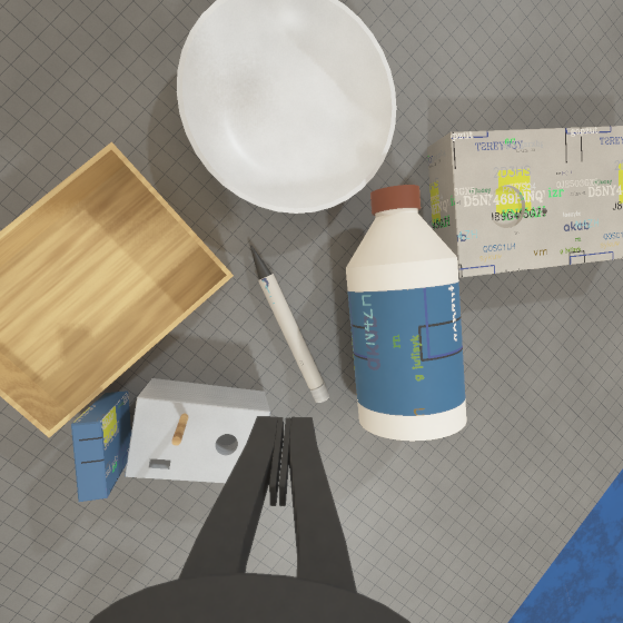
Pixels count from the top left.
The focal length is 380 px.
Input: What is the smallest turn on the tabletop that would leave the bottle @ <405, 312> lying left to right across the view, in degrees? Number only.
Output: 84
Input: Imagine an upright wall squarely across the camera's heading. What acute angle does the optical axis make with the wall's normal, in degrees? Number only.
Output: 77
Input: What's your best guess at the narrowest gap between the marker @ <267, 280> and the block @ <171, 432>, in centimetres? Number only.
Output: 3
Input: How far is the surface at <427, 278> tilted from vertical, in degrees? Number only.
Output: 90
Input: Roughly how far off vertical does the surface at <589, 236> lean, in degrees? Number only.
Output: 90
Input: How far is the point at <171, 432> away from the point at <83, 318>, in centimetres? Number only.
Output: 9
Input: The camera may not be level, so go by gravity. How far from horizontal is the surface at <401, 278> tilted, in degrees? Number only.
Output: 24
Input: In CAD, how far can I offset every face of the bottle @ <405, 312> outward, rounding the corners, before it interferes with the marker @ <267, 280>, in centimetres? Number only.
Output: 2
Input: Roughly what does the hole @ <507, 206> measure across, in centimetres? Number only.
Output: 3
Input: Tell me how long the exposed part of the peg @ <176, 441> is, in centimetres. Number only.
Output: 3
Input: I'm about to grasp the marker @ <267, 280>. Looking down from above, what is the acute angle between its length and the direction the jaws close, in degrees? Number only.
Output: 64
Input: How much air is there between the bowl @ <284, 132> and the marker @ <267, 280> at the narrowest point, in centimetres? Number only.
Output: 3
